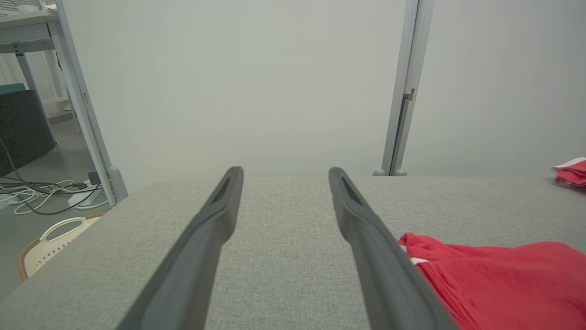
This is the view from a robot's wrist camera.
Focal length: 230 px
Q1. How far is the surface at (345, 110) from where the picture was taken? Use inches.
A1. The surface at (345, 110) sits about 27.8 in away.

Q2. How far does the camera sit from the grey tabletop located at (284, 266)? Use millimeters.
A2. 257 mm.

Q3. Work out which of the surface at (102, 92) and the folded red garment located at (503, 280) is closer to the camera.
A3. I'd say the folded red garment located at (503, 280).

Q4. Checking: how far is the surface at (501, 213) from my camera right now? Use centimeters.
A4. It's roughly 33.2 cm from the lens.

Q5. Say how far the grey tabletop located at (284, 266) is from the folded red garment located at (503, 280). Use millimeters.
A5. ~214 mm

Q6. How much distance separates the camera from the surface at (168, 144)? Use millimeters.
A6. The surface at (168, 144) sits about 802 mm away.

